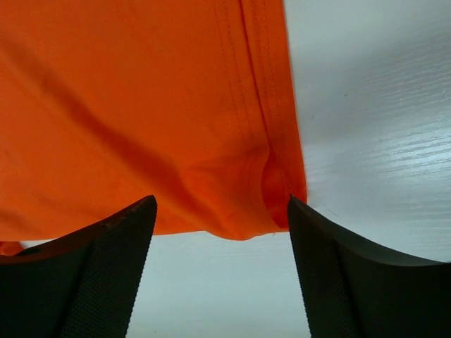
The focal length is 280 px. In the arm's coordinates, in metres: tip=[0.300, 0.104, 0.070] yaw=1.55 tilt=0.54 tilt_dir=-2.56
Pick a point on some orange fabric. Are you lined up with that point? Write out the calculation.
Orange fabric: pixel (134, 98)
Going straight down, the gripper lands at: (248, 164)
Error right in the image ≈ -0.085 m
Error up in the image ≈ 0.041 m
Image right, in the arm's axes = (cos(yaw), sin(yaw)) = (cos(1.55), sin(1.55)) = (0.021, 1.000)
Image up, in the arm's axes = (-sin(yaw), cos(yaw)) = (-1.000, 0.021)
Move = error right × image right + error up × image up = -0.085 × (0.021, 1.000) + 0.041 × (-1.000, 0.021) = (-0.043, -0.084) m
Goal = tip + move = (0.300, 0.104) + (-0.043, -0.084) = (0.257, 0.020) m
Distance to move = √((-0.043)² + (-0.084)²) = 0.094 m
Lined up (within 0.02 m)? 0.094 ≥ 0.02, so no
